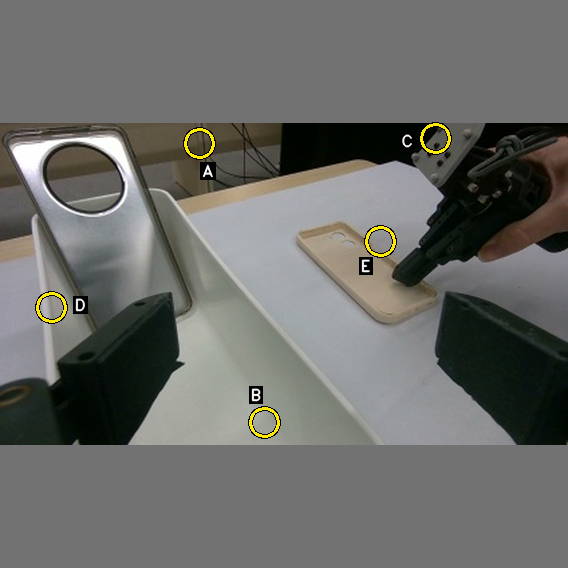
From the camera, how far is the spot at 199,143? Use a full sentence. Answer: The z-distance from the camera to the spot at 199,143 is 1578 mm.
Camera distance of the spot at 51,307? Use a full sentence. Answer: Along the camera's viewing axis, the spot at 51,307 is 147 mm out.
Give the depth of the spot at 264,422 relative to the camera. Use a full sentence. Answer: The spot at 264,422 appears at a camera distance of 199 mm.
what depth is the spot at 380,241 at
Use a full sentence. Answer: From the lens, the spot at 380,241 is about 390 mm away.
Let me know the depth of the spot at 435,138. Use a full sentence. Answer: Along the camera's viewing axis, the spot at 435,138 is 234 mm out.
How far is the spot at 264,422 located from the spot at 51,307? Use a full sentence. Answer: The direct distance between the spot at 264,422 and the spot at 51,307 works out to 144 mm.
